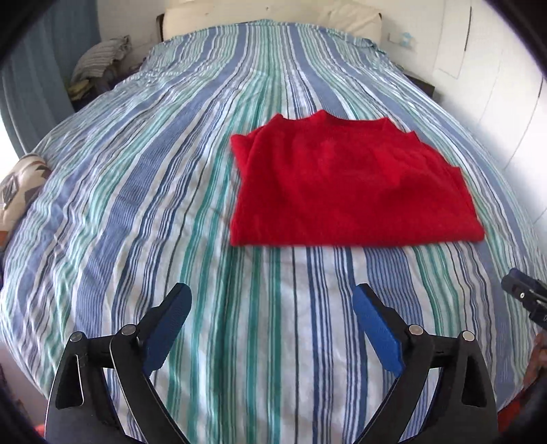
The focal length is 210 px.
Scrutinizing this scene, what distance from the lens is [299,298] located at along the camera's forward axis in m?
0.17

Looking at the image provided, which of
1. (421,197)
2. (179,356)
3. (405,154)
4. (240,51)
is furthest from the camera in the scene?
(240,51)

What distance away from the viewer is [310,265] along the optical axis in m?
0.19

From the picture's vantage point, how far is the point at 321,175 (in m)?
0.24

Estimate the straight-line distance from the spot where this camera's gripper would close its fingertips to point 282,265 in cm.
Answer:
6.4

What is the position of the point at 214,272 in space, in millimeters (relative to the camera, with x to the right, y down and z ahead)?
(-52, 42, 188)

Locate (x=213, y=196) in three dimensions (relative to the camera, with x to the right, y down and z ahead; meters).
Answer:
(-0.067, -0.036, 0.241)

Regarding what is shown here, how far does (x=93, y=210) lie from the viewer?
0.23 meters

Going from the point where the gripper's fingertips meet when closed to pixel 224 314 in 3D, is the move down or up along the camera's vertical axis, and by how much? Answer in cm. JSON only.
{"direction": "down", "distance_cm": 3.9}

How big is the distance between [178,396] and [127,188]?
270 mm

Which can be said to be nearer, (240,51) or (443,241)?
(443,241)

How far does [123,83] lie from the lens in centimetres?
79.8

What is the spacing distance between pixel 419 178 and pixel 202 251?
0.983ft

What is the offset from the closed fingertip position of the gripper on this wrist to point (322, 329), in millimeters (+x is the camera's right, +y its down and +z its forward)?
(43, 50, 26)

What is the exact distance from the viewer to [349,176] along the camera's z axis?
23.9cm

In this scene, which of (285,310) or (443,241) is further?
(443,241)

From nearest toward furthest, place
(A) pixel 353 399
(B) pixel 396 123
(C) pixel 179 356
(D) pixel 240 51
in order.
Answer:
(A) pixel 353 399 → (C) pixel 179 356 → (B) pixel 396 123 → (D) pixel 240 51

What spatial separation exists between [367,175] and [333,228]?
9.7 centimetres

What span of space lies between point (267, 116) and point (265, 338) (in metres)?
0.36

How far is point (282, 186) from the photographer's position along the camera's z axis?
22.8 centimetres

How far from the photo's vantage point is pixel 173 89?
1.707 ft

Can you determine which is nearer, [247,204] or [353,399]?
[353,399]

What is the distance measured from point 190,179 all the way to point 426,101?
849mm

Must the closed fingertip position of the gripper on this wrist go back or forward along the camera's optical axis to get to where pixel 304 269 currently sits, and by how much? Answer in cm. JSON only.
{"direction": "forward", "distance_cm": 6.0}

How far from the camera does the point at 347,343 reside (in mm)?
147

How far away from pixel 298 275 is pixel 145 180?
9.60 inches

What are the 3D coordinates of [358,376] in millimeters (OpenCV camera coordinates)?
(71, 121, 128)
